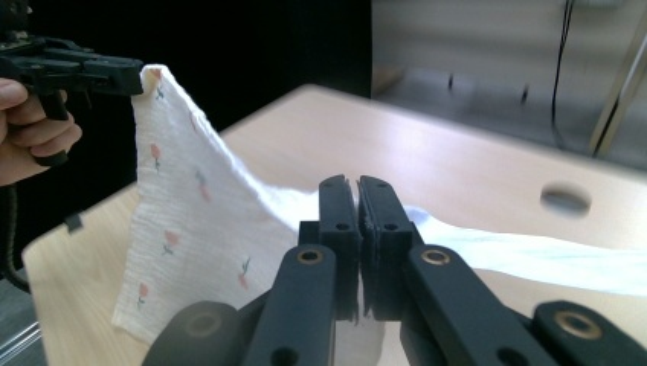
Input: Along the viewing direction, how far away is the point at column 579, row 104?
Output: approx. 131 centimeters
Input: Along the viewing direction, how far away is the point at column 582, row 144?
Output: approx. 142 centimeters
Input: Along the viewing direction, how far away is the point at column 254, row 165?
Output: approx. 58 centimeters
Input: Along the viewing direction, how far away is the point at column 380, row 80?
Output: approx. 219 centimeters
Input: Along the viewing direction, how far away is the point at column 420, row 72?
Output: approx. 173 centimeters
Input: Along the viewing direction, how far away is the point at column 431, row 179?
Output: approx. 48 centimeters
